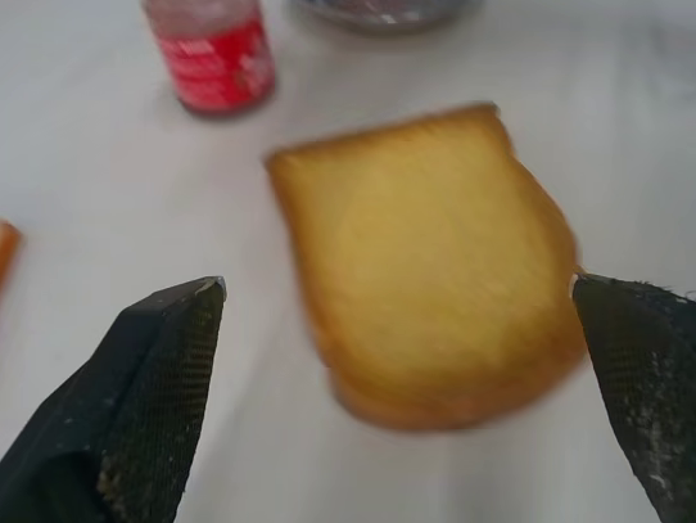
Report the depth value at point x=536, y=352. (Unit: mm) approx. 162 mm
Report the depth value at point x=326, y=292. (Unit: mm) approx. 182 mm
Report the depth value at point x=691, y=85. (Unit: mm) approx. 271 mm
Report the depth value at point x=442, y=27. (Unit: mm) approx. 323 mm
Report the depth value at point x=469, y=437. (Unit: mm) approx. 172 mm
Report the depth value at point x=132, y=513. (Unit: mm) approx. 65 mm
